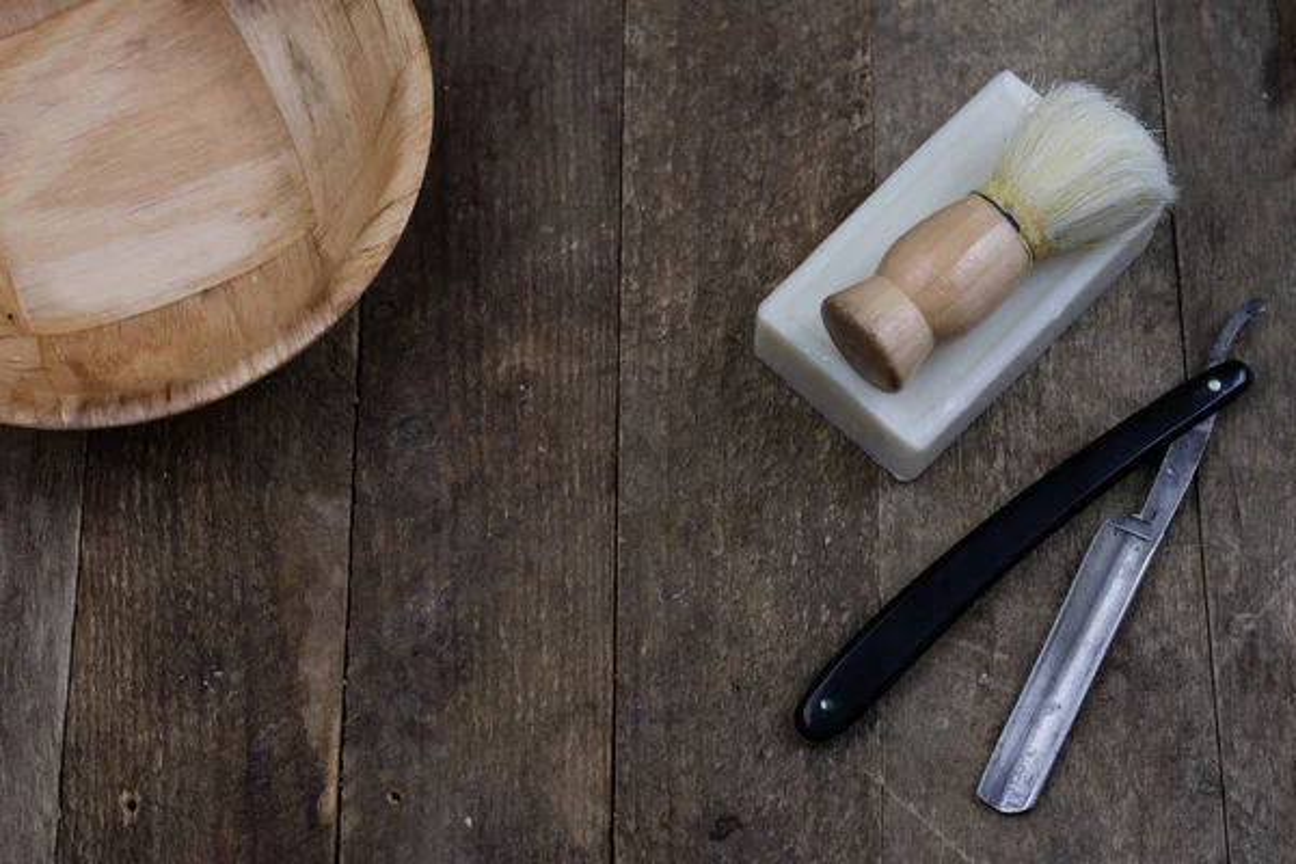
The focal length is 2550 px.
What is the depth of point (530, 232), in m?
0.69
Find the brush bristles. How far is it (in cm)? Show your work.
Position in the image: (1078, 171)
Edges: (981, 191), (1163, 154)
Span in the image = √((1163 - 981)² + (191 - 154)²) = 186 px
Real span ≈ 4.6 cm
Depth = focal length × real span / span in the image = 2550 × 4.6 / 186 = 63.1 cm
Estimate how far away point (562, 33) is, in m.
0.70
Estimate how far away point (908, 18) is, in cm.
70.3
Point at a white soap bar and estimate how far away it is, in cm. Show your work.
Position in the image: (951, 361)
Edges: (839, 426), (1037, 98)
Span in the image = √((1037 - 839)² + (426 - 98)²) = 383 px
Real span ≈ 9.9 cm
Depth = focal length × real span / span in the image = 2550 × 9.9 / 383 = 65.9 cm
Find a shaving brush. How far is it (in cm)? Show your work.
Position in the image: (1003, 232)
Edges: (843, 353), (1141, 124)
Span in the image = √((1141 - 843)² + (353 - 124)²) = 376 px
Real span ≈ 9.3 cm
Depth = focal length × real span / span in the image = 2550 × 9.3 / 376 = 63.1 cm
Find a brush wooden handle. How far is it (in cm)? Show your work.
Position in the image: (927, 290)
Edges: (845, 357), (1009, 221)
Span in the image = √((1009 - 845)² + (357 - 221)²) = 213 px
Real span ≈ 5.2 cm
Depth = focal length × real span / span in the image = 2550 × 5.2 / 213 = 62.3 cm
